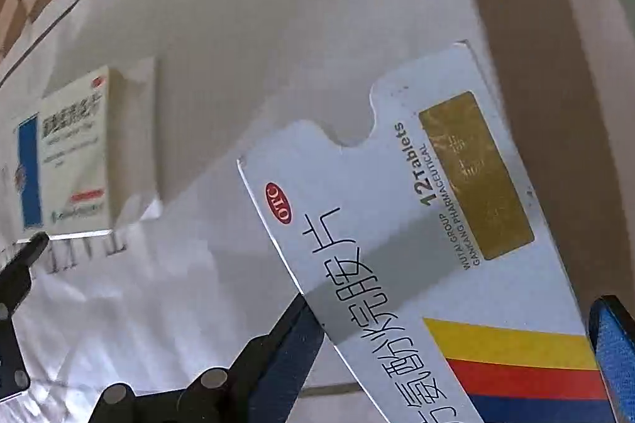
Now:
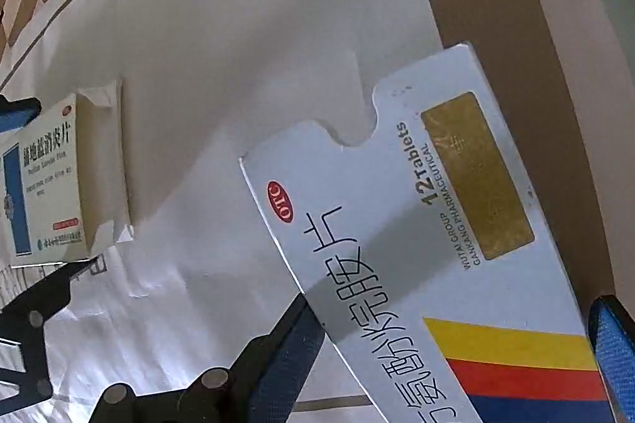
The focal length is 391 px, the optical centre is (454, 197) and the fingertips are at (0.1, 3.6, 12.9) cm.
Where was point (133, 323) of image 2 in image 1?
[149, 305]
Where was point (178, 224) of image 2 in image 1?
[207, 204]
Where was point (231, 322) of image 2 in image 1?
[261, 302]
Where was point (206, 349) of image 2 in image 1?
[228, 332]
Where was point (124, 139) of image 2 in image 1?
[157, 114]
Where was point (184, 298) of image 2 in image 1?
[210, 278]
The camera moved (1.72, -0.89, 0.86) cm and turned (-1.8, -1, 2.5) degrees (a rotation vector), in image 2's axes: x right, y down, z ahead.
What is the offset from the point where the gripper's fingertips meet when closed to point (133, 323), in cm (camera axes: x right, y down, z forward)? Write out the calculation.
In image 1: (149, 305)
Lens distortion: too large to triangulate
Depth by eye ≈ 13.8 cm
Right of the camera ≈ -16.1 cm
Down from the camera ≈ 6.3 cm
From the fingertips = (right, down, depth) − fingertips = (-16.1, 6.3, 13.8) − (0.1, 3.6, 12.9) = (-16.2, 2.7, 0.9) cm
Is that point where the fingertips would close? no
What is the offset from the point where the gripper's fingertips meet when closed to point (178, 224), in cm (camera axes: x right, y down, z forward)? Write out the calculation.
In image 1: (207, 204)
Lens distortion: too large to triangulate
Depth by eye ≈ 13.7 cm
Right of the camera ≈ -11.9 cm
Down from the camera ≈ 1.2 cm
From the fingertips = (right, down, depth) − fingertips = (-11.9, 1.2, 13.7) − (0.1, 3.6, 12.9) = (-12.0, -2.4, 0.8) cm
Is that point where the fingertips would close? no
